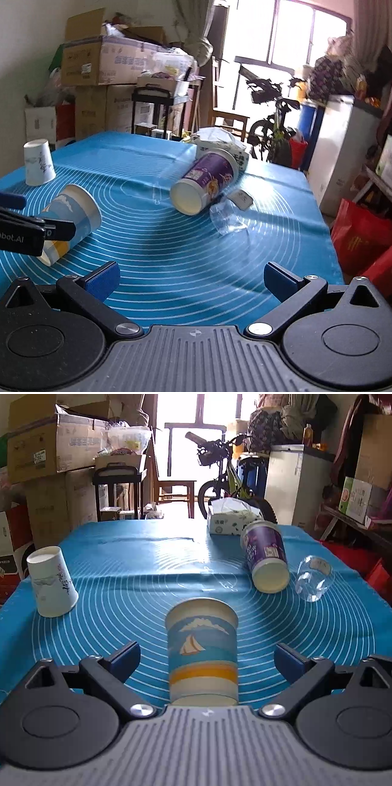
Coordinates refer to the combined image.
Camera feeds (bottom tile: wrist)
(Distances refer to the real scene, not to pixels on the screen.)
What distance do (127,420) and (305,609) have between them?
186.6cm

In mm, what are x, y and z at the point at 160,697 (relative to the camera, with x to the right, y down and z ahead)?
(-33, 95, 182)

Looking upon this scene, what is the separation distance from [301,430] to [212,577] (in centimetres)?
181.9

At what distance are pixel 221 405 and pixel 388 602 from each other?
3063 mm

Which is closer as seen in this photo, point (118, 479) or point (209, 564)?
point (209, 564)

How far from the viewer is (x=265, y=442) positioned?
164.4cm

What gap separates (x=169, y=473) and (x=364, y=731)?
10.553 feet

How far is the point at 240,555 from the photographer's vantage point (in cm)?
43.8

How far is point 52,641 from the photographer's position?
8.84 inches

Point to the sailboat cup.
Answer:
(204, 650)

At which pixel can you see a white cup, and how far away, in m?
(51, 585), 0.245 m

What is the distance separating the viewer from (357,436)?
2.563 ft

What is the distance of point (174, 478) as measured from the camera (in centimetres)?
194.8

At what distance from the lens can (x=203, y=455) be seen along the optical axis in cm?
137.4

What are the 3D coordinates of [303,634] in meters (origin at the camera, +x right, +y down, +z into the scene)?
(0.133, 0.056, 0.254)

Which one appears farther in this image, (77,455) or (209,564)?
(77,455)

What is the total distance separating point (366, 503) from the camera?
30.51 inches

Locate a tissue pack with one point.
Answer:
[233,519]

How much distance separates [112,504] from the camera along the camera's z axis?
1.12 metres

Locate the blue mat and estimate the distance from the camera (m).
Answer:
(314, 635), 0.253 m

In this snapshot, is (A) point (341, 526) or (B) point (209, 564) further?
(A) point (341, 526)
